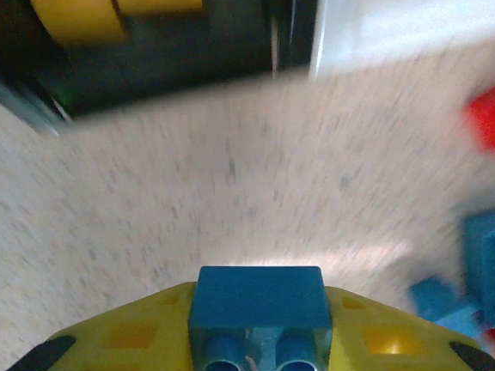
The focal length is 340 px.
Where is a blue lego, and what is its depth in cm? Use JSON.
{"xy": [260, 325], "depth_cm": 7.2}
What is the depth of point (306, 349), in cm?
7.0
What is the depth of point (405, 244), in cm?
20.3
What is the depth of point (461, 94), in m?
0.181
